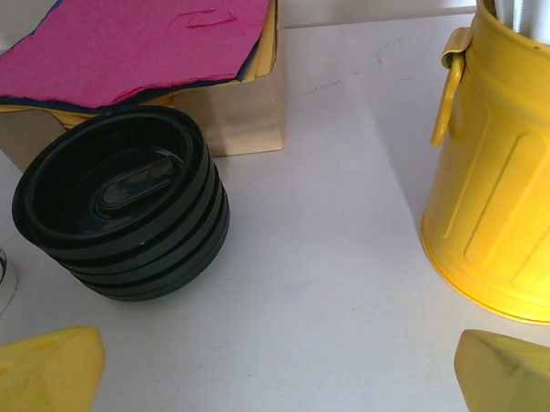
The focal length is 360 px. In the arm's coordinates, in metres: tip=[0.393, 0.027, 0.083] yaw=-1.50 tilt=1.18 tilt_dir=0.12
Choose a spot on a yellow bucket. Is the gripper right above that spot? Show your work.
Yellow bucket: pixel (504, 201)
Where the gripper would land: (301, 409)
Offset right in the picture ≈ 0.077 m
Offset up in the picture ≈ 0.049 m
Picture right, in the arm's axes = (cos(yaw), sin(yaw)) = (cos(-1.50), sin(-1.50)) = (0.071, -0.997)
Picture up, in the arm's axes = (-sin(yaw), cos(yaw)) = (0.997, 0.071)
Move = offset right × picture right + offset up × picture up = 0.077 × (0.071, -0.997) + 0.049 × (0.997, 0.071) = (0.054, -0.073) m
Target = tip + move = (0.393, 0.027) + (0.054, -0.073) = (0.447, -0.046) m
Length of the move = √(0.054² + (-0.073)²) = 0.091 m
Lined up (within 0.02 m)? 0.091 ≥ 0.02, so no
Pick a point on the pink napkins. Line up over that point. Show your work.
Pink napkins: pixel (131, 45)
Where the gripper would land: (301, 409)
Offset right in the picture ≈ -0.113 m
Offset up in the picture ≈ 0.235 m
Picture right, in the arm's axes = (cos(yaw), sin(yaw)) = (cos(-1.50), sin(-1.50)) = (0.071, -0.997)
Picture up, in the arm's axes = (-sin(yaw), cos(yaw)) = (0.997, 0.071)
Move = offset right × picture right + offset up × picture up = -0.113 × (0.071, -0.997) + 0.235 × (0.997, 0.071) = (0.226, 0.129) m
Target = tip + move = (0.393, 0.027) + (0.226, 0.129) = (0.619, 0.156) m
Length of the move = √(0.226² + 0.129²) = 0.260 m
Lined up before moving (within 0.02 m)? 0.260 ≥ 0.02, so no
